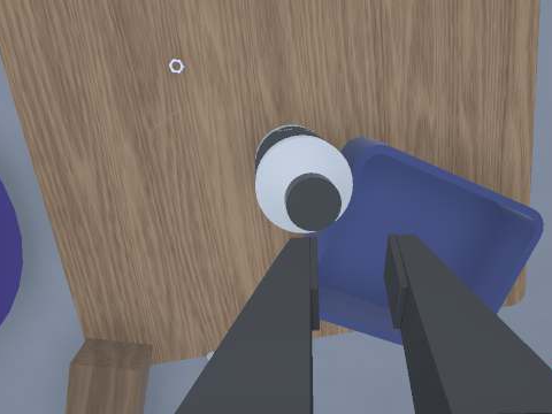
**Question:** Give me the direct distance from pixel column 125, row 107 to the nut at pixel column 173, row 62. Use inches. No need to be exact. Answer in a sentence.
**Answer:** The actual distance between pixel column 125, row 107 and the nut at pixel column 173, row 62 is close to 2 inches.

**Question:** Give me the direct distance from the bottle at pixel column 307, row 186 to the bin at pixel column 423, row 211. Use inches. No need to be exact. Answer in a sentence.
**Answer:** The actual distance between the bottle at pixel column 307, row 186 and the bin at pixel column 423, row 211 is close to 8 inches.

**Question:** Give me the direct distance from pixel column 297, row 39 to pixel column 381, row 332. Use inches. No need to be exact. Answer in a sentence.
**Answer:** The actual distance between pixel column 297, row 39 and pixel column 381, row 332 is close to 10 inches.

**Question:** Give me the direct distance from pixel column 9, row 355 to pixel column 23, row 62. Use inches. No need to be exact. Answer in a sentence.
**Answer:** The actual distance between pixel column 9, row 355 and pixel column 23, row 62 is close to 10 inches.

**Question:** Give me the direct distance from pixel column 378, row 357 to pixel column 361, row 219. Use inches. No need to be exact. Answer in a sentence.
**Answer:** The actual distance between pixel column 378, row 357 and pixel column 361, row 219 is close to 6 inches.

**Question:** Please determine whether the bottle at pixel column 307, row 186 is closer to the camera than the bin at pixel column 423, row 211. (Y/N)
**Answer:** Y.

